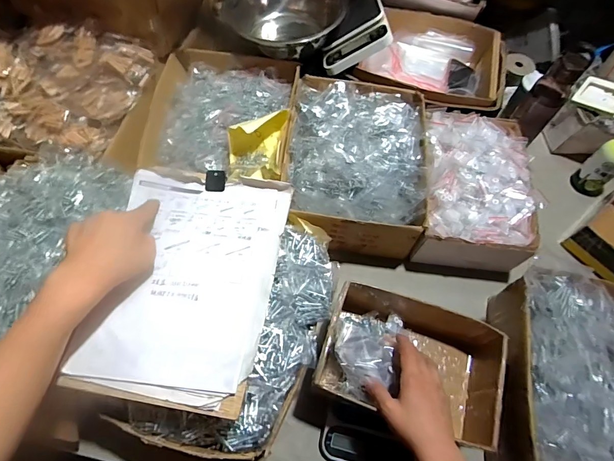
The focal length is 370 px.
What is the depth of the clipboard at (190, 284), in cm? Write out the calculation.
Endpoints: (243, 179), (186, 406)
True size ≈ 30.1 cm
Apparent size = √((243 − 186)² + (406 − 179)²) = 234 px
Depth = focal length × true size ÷ apparent size = 370 × 30.1 ÷ 234 = 47.6 cm
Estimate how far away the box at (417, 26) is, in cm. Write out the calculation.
Endpoints: (355, 69), (500, 103)
True size ≈ 33.3 cm
Apparent size = √((500 − 355)² + (103 − 69)²) = 149 px
Depth = focal length × true size ÷ apparent size = 370 × 33.3 ÷ 149 = 82.7 cm
